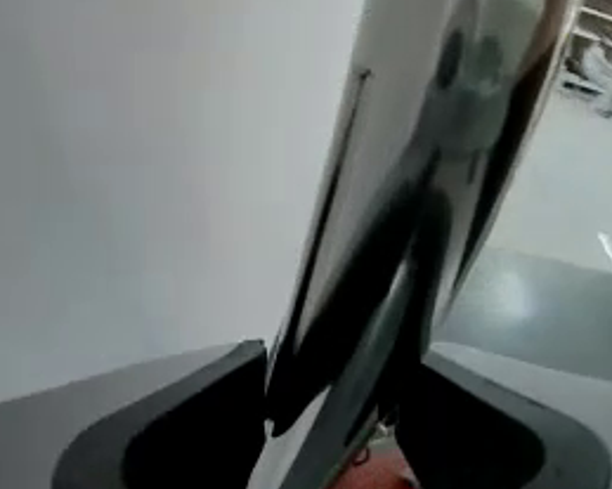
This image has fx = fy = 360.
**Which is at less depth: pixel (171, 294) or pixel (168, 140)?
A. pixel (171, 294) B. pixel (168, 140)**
B

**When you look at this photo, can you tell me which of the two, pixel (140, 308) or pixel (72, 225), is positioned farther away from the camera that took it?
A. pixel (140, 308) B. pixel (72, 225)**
A

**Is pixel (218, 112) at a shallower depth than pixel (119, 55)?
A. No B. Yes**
A

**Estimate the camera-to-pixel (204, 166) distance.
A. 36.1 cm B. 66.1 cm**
A

